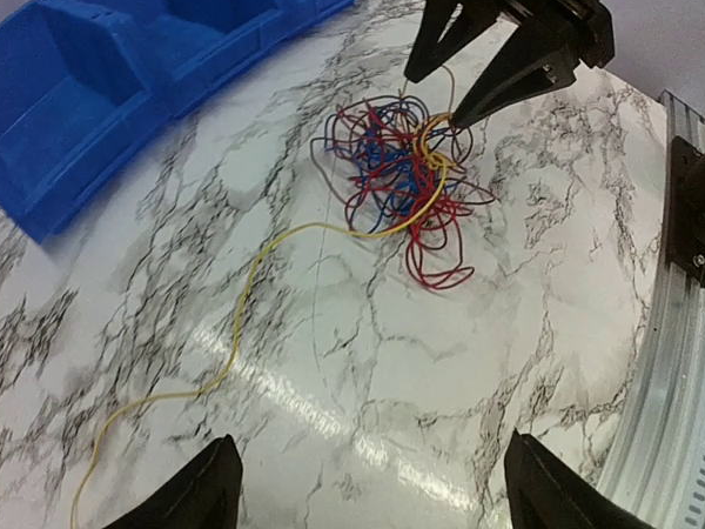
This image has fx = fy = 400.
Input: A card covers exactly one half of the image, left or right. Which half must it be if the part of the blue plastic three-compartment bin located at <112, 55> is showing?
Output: Right.
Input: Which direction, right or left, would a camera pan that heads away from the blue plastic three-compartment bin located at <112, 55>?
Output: Right.
